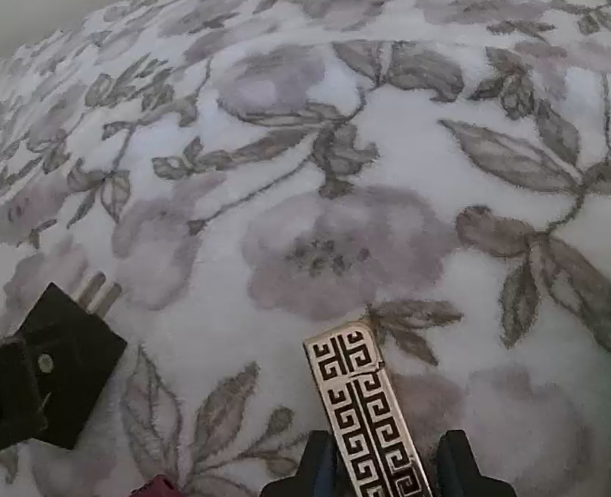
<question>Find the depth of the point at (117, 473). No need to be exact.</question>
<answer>14 cm.</answer>
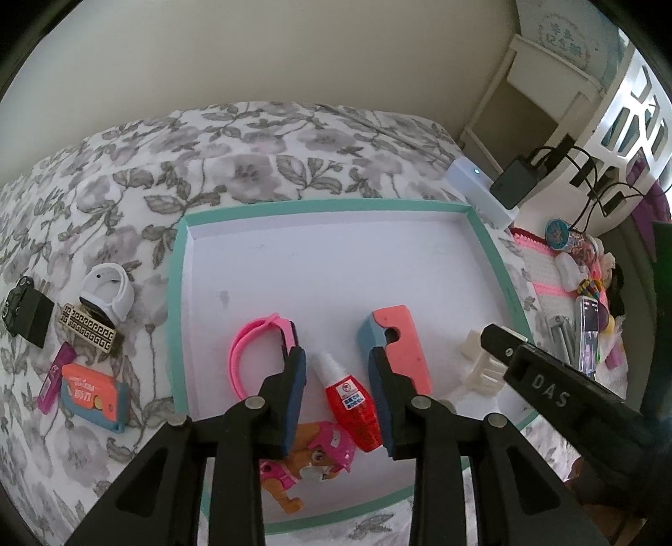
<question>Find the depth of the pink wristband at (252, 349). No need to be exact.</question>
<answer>17 cm.</answer>
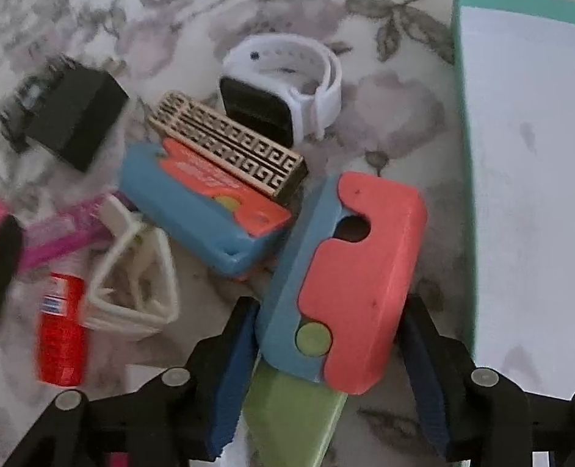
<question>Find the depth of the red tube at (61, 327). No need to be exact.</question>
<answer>14 cm.</answer>
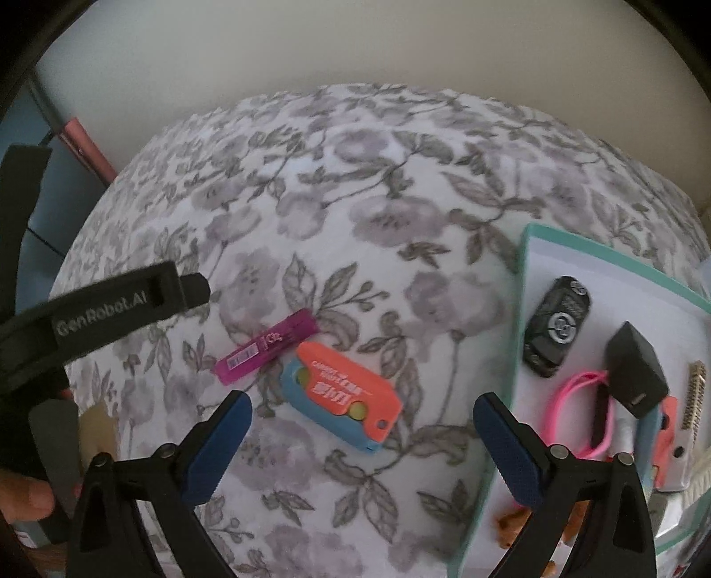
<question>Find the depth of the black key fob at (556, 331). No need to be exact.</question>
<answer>12 cm.</answer>
